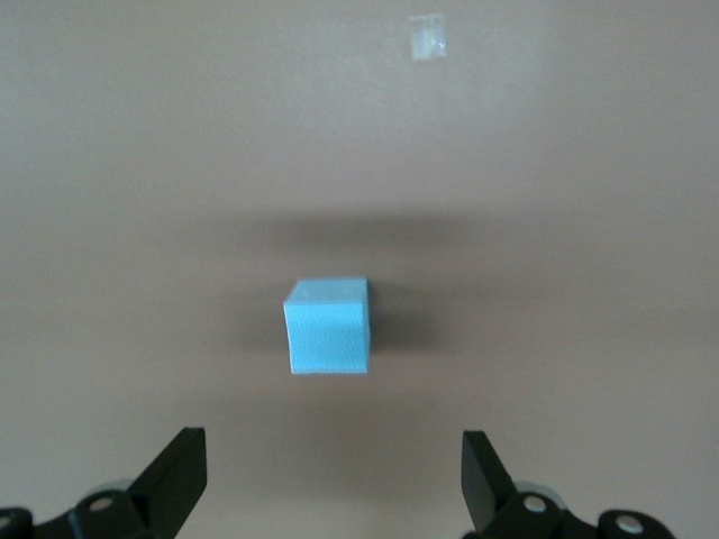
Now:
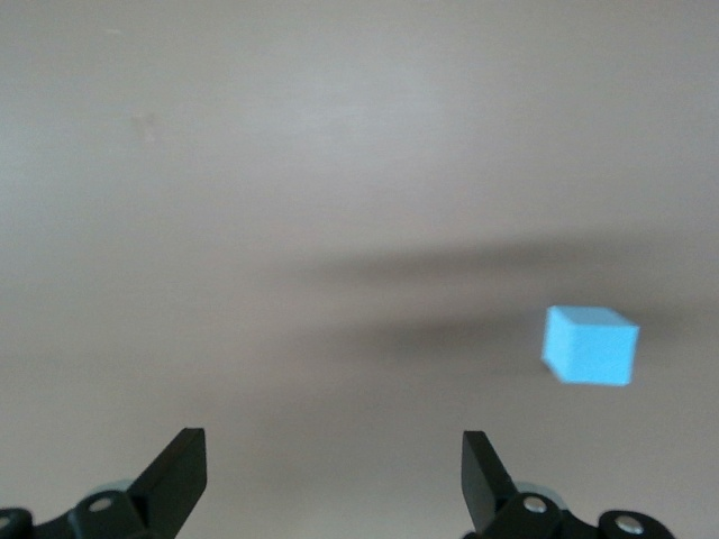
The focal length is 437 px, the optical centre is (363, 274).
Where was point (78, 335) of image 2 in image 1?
[277, 316]
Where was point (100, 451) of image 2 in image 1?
[279, 461]
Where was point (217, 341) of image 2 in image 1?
[466, 337]
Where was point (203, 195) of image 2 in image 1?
[496, 143]
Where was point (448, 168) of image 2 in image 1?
out of view
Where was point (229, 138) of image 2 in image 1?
[553, 65]
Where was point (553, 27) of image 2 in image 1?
out of view
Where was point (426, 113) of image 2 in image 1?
out of view
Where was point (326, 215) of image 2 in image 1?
[657, 183]
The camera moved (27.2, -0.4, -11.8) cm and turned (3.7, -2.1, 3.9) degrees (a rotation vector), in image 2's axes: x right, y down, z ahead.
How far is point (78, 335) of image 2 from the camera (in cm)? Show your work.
Match in image 1: (277, 316)
Lens distortion: small
Without the rotation = (277, 316) rotated by (-3.7, 2.1, -3.9) degrees = (297, 350)
Shift in x = 297 - 78 = 219 px
Pixels from centre = 297 - 363 = -66 px
Depth = (focal length * move right - pixels from centre * move ahead) / shift = (437 * 27.2 - (-66) * (-11.8)) / 219 = (11886.4 - 778.8) / 219 = 11107.6 / 219 = 50.7 cm
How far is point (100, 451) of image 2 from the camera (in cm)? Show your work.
Match in image 1: (279, 461)
Lens distortion: small
Without the rotation = (279, 461) rotated by (-3.7, 2.1, -3.9) degrees = (307, 499)
Shift in x = 307 - 100 = 207 px
Pixels from centre = 307 - 363 = -56 px
Depth = (focal length * move right - pixels from centre * move ahead) / shift = (437 * 27.2 - (-56) * (-11.8)) / 207 = (11886.4 - 660.8) / 207 = 11225.6 / 207 = 54.2 cm
